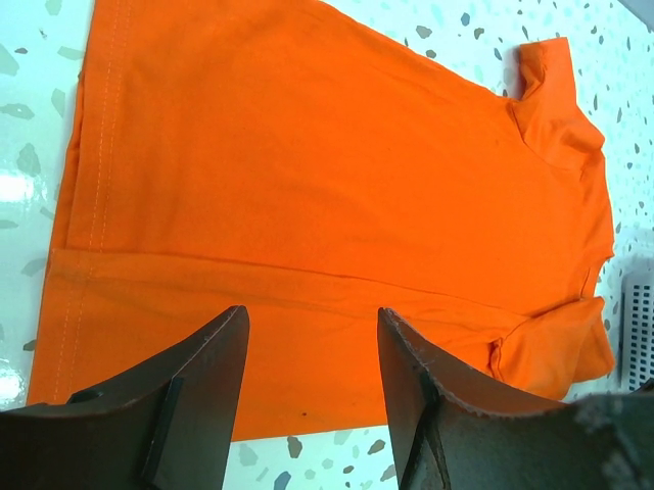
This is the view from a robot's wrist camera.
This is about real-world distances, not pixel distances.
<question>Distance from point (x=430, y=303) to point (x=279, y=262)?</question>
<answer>15.7 cm</answer>
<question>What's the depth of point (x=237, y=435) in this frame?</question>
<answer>26.9 cm</answer>
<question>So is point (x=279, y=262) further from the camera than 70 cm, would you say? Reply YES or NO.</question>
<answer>NO</answer>
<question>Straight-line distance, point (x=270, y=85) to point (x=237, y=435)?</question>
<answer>24.5 cm</answer>
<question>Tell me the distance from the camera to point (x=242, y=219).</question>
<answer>27.2 cm</answer>
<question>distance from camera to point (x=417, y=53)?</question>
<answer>35.5 cm</answer>
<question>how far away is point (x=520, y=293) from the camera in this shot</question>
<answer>44.6 cm</answer>
